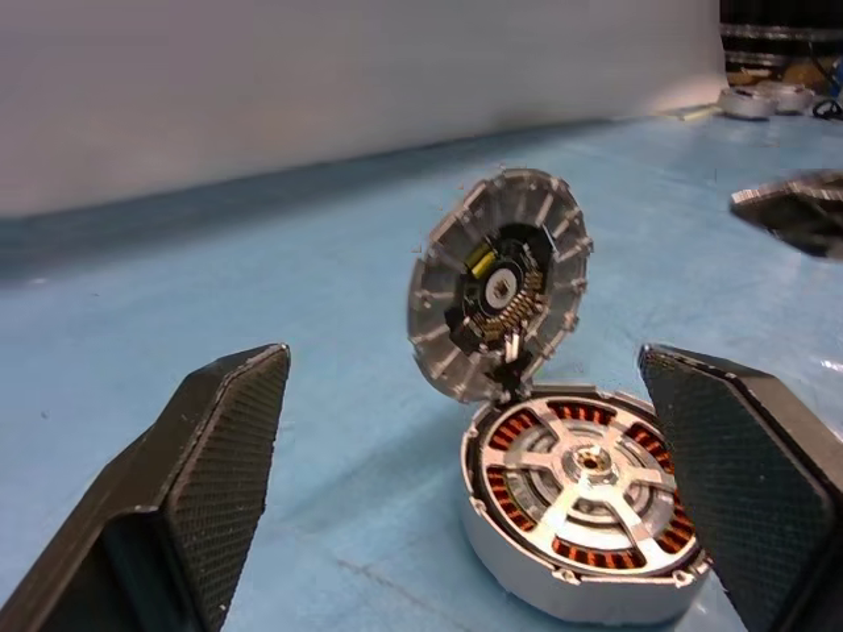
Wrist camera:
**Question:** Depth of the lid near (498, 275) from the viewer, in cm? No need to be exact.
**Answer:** 20 centimetres

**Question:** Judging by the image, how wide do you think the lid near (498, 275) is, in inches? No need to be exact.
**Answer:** 4 inches

